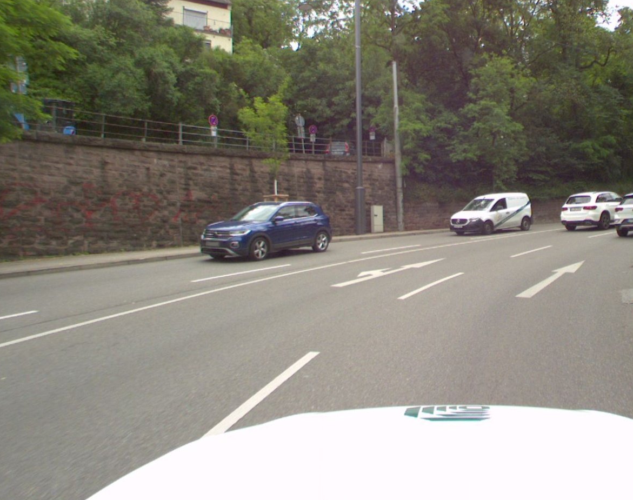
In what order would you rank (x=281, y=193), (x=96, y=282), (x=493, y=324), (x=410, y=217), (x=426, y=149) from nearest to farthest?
(x=493, y=324) < (x=96, y=282) < (x=281, y=193) < (x=410, y=217) < (x=426, y=149)

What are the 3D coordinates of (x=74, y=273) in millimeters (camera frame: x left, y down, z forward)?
(5123, 464, 13317)

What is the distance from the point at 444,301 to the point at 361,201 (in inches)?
715

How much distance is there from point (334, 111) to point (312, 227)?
27615mm

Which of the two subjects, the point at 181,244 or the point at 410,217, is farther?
the point at 410,217

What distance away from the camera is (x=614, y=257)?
11.9 meters

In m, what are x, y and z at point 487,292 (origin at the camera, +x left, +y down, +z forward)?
(-2.93, 0.74, 8.64)

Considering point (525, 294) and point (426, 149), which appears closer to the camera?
point (525, 294)

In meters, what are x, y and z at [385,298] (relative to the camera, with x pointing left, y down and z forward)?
(-1.18, 0.77, 8.60)

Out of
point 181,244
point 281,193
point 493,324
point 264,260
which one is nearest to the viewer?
point 493,324

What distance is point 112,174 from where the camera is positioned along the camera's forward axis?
19463 mm

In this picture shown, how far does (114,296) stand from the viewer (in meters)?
9.97

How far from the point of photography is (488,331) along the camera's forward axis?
20.1ft

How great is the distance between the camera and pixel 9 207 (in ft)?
55.7

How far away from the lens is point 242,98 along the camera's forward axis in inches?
1406

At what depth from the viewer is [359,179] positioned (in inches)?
1023

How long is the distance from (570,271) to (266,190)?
51.8 feet

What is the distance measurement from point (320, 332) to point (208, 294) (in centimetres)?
349

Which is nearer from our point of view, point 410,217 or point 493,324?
point 493,324

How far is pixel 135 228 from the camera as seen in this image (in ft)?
64.9

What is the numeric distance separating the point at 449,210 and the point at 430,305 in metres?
23.8

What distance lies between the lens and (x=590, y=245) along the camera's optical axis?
14648 millimetres

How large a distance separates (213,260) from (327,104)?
28150mm
